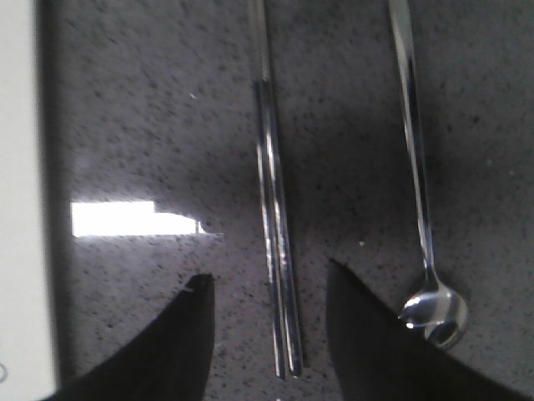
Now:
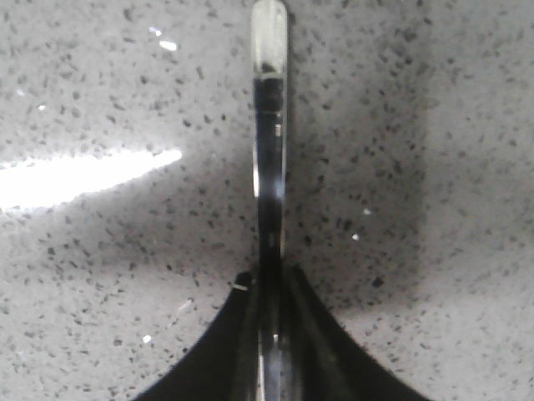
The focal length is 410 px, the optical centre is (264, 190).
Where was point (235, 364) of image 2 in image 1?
on the gripper
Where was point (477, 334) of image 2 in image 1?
out of view
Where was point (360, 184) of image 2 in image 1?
[486, 89]
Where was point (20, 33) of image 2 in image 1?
out of view
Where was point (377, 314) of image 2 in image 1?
[489, 184]
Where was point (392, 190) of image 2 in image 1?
[505, 95]
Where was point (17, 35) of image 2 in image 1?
out of view
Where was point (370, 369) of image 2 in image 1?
on the gripper
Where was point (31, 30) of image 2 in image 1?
out of view
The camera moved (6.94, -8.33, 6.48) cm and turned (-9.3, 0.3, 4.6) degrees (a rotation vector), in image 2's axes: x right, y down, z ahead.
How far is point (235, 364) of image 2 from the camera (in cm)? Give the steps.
In image 1: it moves with the camera, so can't triangulate
Estimated depth ≈ 7.3 cm
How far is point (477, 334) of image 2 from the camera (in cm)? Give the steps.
In image 1: out of view, so can't triangulate
Estimated depth ≈ 13.8 cm
